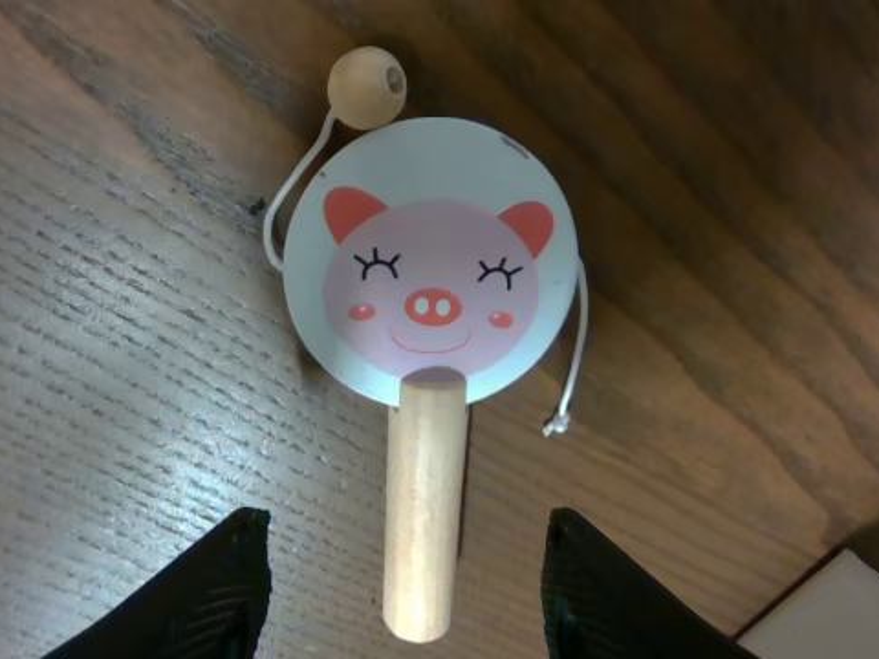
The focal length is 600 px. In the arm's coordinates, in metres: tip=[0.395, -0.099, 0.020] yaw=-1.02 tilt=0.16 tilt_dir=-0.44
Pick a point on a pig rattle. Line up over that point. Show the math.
Pig rattle: at (431, 268)
Spot straight below the gripper: (376, 462)
Gap right in the picture ≈ 0.009 m
Gap up in the picture ≈ 0.039 m
Picture right, in the arm's axes = (cos(yaw), sin(yaw)) = (cos(-1.02), sin(-1.02)) = (0.523, -0.852)
Picture up, in the arm's axes = (-sin(yaw), cos(yaw)) = (0.852, 0.523)
Move = gap right · picture right + gap up · picture up = 0.009 · (0.523, -0.852) + 0.039 · (0.852, 0.523) = (0.038, 0.013) m
Target = tip + move = (0.395, -0.099) + (0.038, 0.013) = (0.433, -0.086) m
Distance to move = √(0.038² + 0.013²) = 0.040 m
Lined up before moving (within 0.02 m)? 0.040 ≥ 0.02, so no
